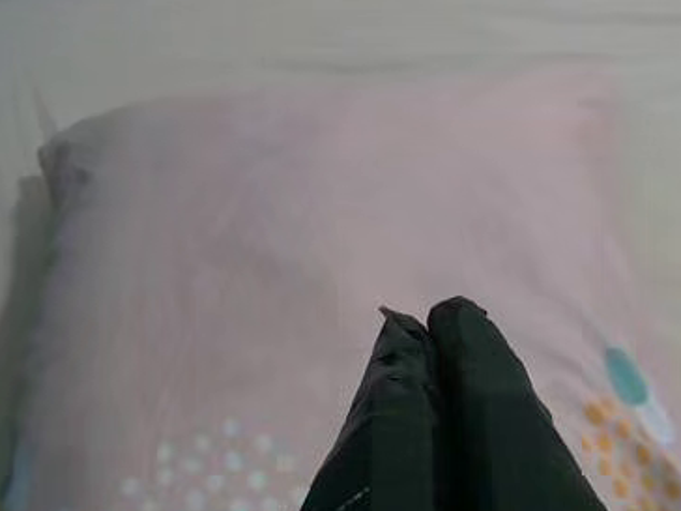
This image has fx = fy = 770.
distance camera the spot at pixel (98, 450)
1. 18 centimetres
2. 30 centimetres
2
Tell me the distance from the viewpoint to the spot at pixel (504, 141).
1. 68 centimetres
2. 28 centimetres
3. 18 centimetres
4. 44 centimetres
4
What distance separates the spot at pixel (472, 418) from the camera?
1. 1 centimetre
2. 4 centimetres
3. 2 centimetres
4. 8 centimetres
4
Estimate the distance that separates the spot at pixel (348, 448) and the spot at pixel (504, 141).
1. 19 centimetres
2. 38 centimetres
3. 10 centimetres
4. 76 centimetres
2
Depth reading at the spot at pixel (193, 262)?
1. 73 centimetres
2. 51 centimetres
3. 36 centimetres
3
